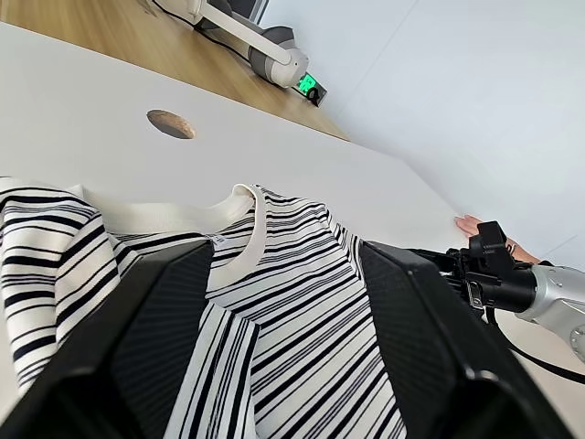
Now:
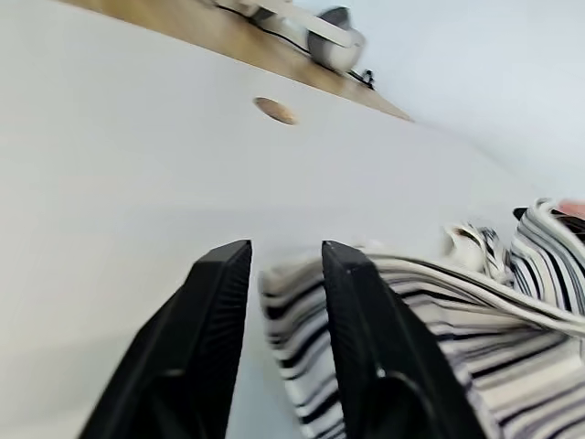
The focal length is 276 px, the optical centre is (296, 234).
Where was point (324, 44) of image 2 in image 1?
[266, 59]
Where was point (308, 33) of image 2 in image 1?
[249, 47]
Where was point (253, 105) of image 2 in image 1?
[146, 118]
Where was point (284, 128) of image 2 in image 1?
[178, 142]
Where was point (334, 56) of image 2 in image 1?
[274, 71]
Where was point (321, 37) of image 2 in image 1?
[261, 53]
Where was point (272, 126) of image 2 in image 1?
[163, 140]
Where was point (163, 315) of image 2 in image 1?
on the gripper
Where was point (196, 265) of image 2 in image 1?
on the gripper
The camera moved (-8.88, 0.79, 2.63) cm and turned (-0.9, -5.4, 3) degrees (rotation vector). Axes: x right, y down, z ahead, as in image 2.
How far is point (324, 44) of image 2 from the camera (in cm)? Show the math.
Match in image 1: (266, 59)
Lens distortion: small
Corrected for the turn = (266, 59) rotated by (0.9, 5.4, -3) degrees = (283, 55)
Disparity in x = 283 - 324 = -41 px
Pixels from centre = 283 - 296 = -13 px
Depth = (focal length * move right - pixels from centre * move ahead) / disparity = (276 * (-8.88) - (-13) * 2.63) / (-41) = (-2450.88 - (-34.19)) / (-41) = -2416.69 / (-41) = 58.9 cm
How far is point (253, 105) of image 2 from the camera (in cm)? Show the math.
Match in image 1: (146, 118)
Lens distortion: small
Corrected for the turn = (146, 118) rotated by (0.9, 5.4, -3) degrees = (172, 125)
Disparity in x = 172 - 253 = -81 px
Pixels from centre = 172 - 296 = -124 px
Depth = (focal length * move right - pixels from centre * move ahead) / disparity = (276 * (-8.88) - (-124) * 2.63) / (-81) = (-2450.88 - (-326.12)) / (-81) = -2124.76 / (-81) = 26.2 cm
